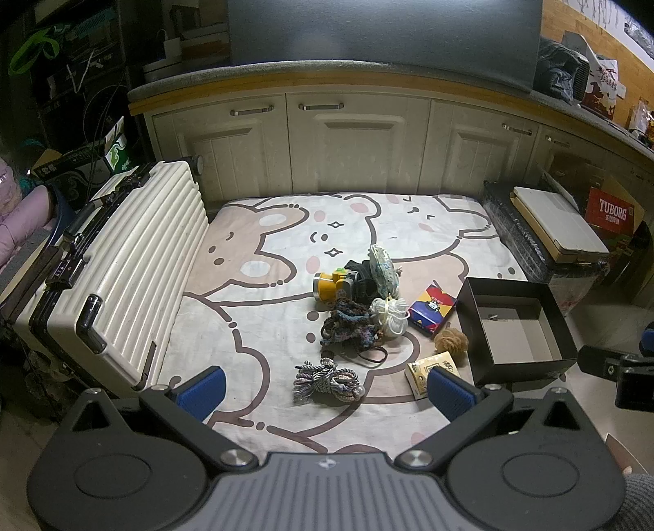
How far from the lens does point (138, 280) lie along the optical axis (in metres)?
0.43

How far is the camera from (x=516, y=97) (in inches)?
21.00

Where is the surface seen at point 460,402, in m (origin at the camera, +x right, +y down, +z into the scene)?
(0.051, 0.039, 0.101)

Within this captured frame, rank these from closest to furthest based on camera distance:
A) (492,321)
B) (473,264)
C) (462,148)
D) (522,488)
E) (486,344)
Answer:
1. (522,488)
2. (486,344)
3. (492,321)
4. (473,264)
5. (462,148)

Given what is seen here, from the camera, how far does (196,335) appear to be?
514 mm

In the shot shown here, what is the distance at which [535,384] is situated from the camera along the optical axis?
42.3cm

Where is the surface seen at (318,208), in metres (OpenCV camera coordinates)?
(-0.019, -0.224, 0.750)

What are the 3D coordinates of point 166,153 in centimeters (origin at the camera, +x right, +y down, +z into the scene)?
(-42.8, -38.9, 67.6)

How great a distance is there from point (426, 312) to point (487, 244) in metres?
0.31

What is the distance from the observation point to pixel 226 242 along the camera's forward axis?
0.68 metres

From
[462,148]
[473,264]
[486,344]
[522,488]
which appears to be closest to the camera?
[522,488]

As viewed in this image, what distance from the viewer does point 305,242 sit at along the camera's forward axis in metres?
0.66

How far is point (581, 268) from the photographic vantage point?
1.686 feet

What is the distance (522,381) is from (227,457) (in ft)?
1.73

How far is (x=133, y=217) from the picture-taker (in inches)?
17.31

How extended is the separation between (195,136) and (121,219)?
0.35 meters

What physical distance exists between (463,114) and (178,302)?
2.677 ft

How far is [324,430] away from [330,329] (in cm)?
15.7

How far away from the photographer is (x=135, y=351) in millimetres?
415

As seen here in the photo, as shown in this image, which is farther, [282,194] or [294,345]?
[282,194]

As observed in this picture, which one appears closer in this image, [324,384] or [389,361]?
[324,384]

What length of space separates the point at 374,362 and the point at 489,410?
0.40 metres

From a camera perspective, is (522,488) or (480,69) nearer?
(522,488)
